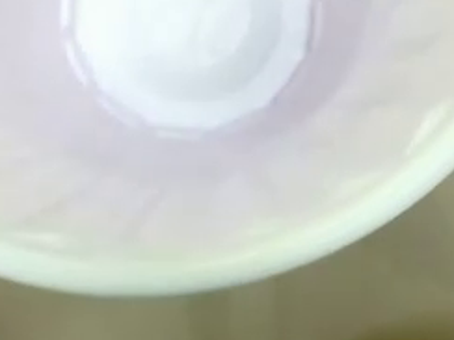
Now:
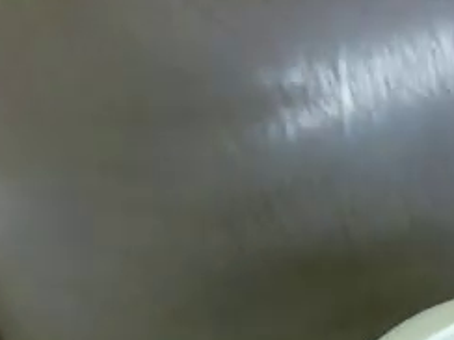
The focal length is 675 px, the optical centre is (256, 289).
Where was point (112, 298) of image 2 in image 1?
out of view
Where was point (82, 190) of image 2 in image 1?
out of view
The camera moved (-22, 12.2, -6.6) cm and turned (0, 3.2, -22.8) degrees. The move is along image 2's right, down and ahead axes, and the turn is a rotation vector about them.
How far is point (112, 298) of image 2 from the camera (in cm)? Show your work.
Match in image 1: out of view, so can't triangulate
Depth ≈ 24.5 cm
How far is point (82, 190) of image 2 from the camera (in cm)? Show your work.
Match in image 1: out of view, so can't triangulate
Depth ≈ 23.0 cm
